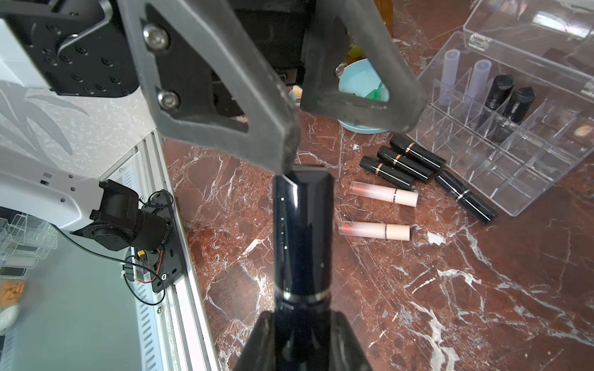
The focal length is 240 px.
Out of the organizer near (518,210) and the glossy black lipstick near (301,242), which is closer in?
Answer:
The glossy black lipstick.
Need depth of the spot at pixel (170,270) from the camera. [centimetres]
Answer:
Roughly 43.9 cm.
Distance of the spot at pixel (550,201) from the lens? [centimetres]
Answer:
Roughly 27.0 cm.
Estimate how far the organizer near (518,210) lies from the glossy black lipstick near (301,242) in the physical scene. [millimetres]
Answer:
Roughly 329 mm.
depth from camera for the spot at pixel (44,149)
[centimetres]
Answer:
Roughly 59.0 cm.
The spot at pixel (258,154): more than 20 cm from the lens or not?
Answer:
No.
